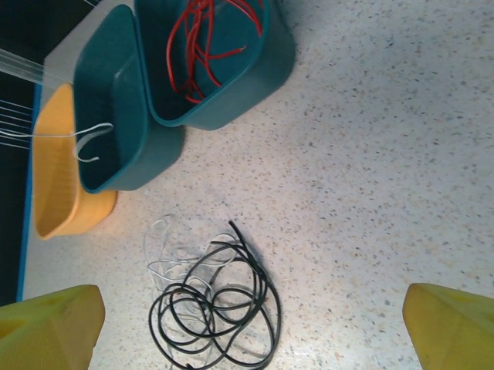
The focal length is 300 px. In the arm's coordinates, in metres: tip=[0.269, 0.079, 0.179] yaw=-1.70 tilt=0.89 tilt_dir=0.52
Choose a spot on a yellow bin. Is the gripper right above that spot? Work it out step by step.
Yellow bin: pixel (69, 217)
Where the gripper would land: (388, 270)
Offset right in the image ≈ -0.392 m
Offset up in the image ≈ 0.063 m
Image right, in the arm's axes = (cos(yaw), sin(yaw)) = (cos(-1.70), sin(-1.70)) = (-0.129, -0.992)
Image up, in the arm's axes = (-sin(yaw), cos(yaw)) = (0.992, -0.129)
Move = offset right × image right + offset up × image up = -0.392 × (-0.129, -0.992) + 0.063 × (0.992, -0.129) = (0.113, 0.381) m
Target = tip + move = (0.269, 0.079) + (0.113, 0.381) = (0.382, 0.460) m
Length of the move = √(0.113² + 0.381²) = 0.397 m
Lined up (within 0.02 m)? 0.397 ≥ 0.02, so no
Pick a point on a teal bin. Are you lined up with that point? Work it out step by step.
Teal bin: pixel (251, 75)
Where the gripper would land: (388, 270)
Offset right in the image ≈ -0.080 m
Offset up in the image ≈ 0.163 m
Image right, in the arm's axes = (cos(yaw), sin(yaw)) = (cos(-1.70), sin(-1.70)) = (-0.129, -0.992)
Image up, in the arm's axes = (-sin(yaw), cos(yaw)) = (0.992, -0.129)
Move = offset right × image right + offset up × image up = -0.080 × (-0.129, -0.992) + 0.163 × (0.992, -0.129) = (0.172, 0.058) m
Target = tip + move = (0.269, 0.079) + (0.172, 0.058) = (0.441, 0.137) m
Length of the move = √(0.172² + 0.058²) = 0.182 m
Lined up (within 0.02 m)? 0.182 ≥ 0.02, so no
